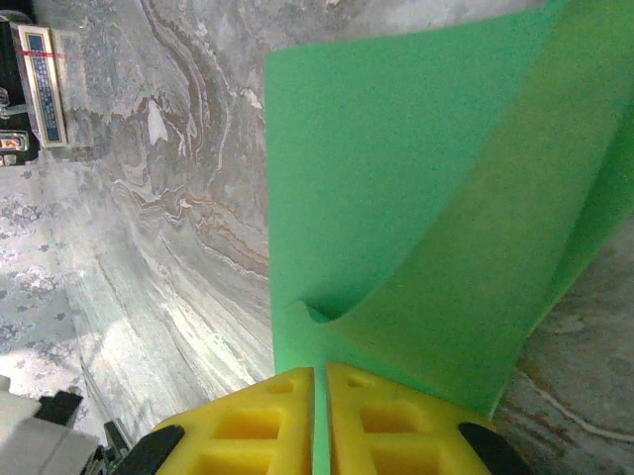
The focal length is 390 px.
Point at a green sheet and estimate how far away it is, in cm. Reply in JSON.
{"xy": [396, 178], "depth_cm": 7.0}
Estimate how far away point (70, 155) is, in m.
0.329
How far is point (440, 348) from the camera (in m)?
0.069
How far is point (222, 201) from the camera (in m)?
0.127
